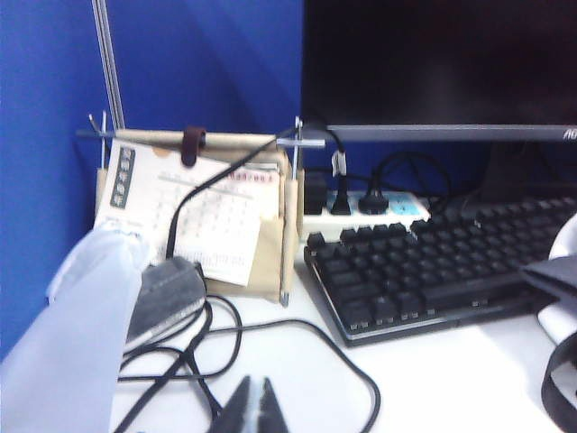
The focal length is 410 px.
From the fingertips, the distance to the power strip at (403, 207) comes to forty-four centimetres.
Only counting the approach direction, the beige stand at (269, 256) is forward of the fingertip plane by twenty-five centimetres.
